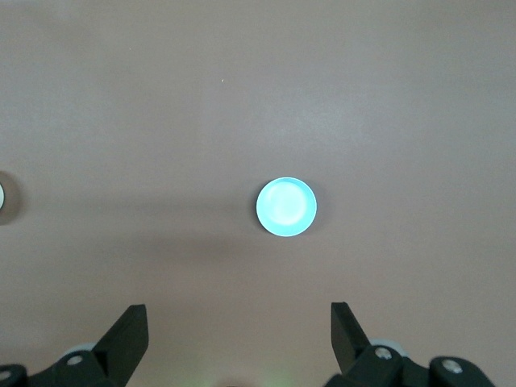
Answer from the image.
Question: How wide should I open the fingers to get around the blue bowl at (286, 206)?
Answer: 12.4 cm.

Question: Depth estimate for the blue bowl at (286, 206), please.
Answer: 65.1 cm.

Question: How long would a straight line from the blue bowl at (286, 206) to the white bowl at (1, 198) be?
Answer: 61.0 cm.

